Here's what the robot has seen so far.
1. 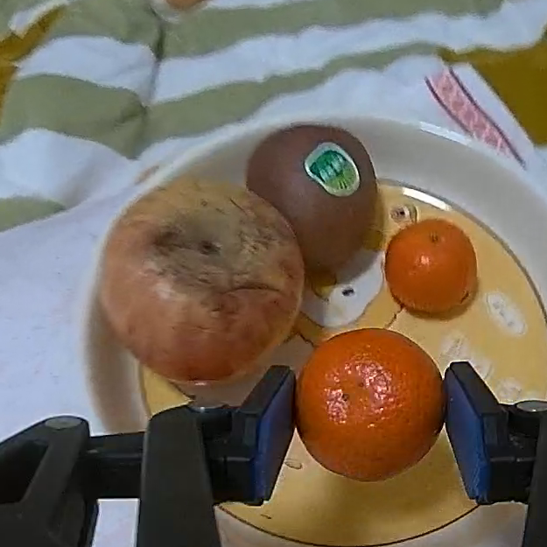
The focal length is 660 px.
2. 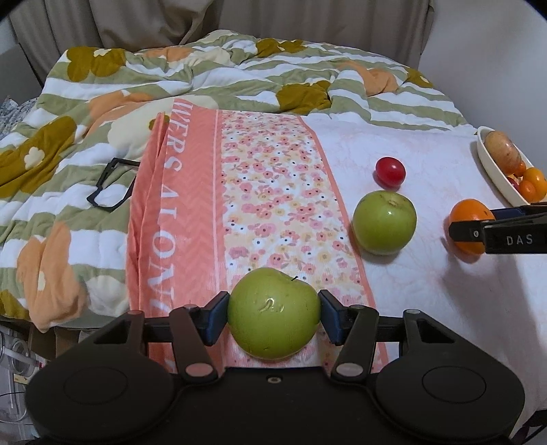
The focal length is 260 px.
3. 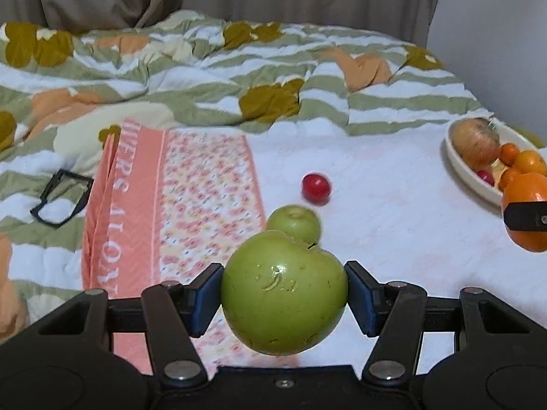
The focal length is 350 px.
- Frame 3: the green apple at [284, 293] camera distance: 0.118 m
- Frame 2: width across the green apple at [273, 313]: 0.049 m
